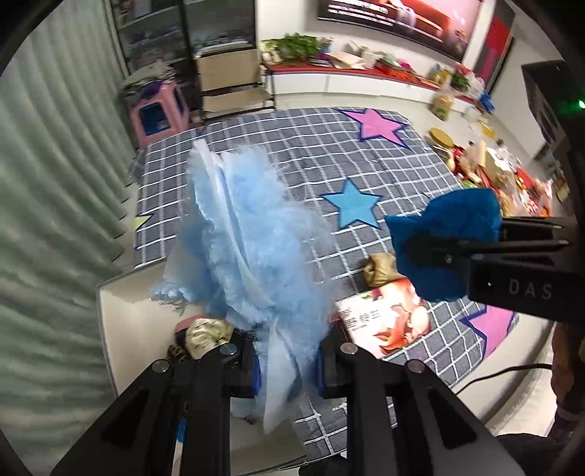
Point <348, 384> lies at roughly 65 millimetres from the camera.
Of the two, point <325, 383> and point <241, 77>, the one nearest the camera is point <325, 383>.
In this photo, of point <260, 261> and point <276, 63>, the more distant one is point <276, 63>.
Point <406, 193> is at a depth of 443 millimetres.
The distance between the lens and point <263, 274> is 75 millimetres.
The direct distance between point <325, 383> and point <406, 193> works out to 485 millimetres.
